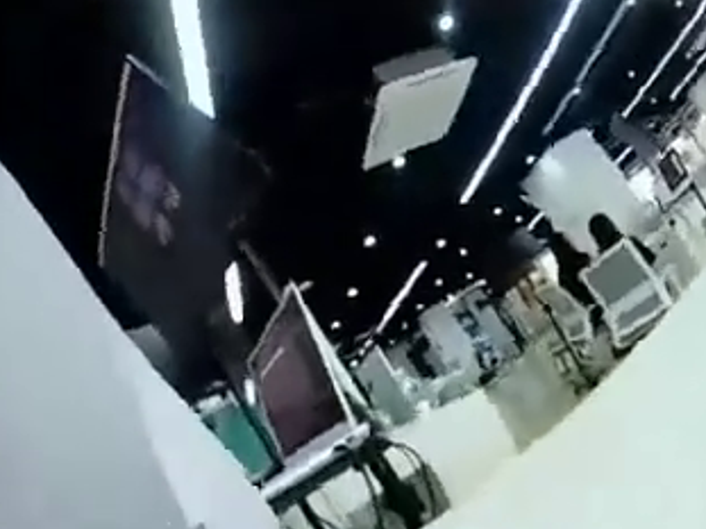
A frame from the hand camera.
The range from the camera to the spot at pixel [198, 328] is 0.957 meters.
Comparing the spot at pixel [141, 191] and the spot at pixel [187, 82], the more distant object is the spot at pixel [187, 82].
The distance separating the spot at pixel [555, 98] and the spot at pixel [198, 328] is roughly 5.289 meters.
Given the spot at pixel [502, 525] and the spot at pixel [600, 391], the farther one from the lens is the spot at pixel [600, 391].
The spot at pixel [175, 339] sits 1.033 meters from the camera.
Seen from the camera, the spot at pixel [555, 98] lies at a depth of 4.979 meters.
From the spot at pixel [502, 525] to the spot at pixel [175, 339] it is 0.861 meters.
